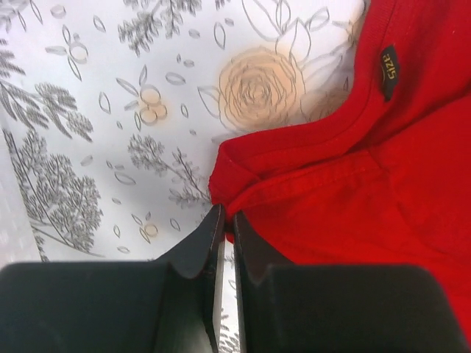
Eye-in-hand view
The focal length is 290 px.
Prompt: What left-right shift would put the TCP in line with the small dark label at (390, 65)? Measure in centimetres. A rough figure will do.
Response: Right 7 centimetres

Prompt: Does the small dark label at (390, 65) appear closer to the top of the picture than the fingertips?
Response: Yes

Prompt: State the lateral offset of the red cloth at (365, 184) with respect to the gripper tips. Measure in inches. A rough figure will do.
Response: Right 3 inches

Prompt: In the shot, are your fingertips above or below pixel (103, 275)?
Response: Above

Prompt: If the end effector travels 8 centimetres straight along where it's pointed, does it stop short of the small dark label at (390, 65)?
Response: No

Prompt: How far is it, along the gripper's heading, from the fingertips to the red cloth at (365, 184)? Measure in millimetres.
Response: 9 millimetres

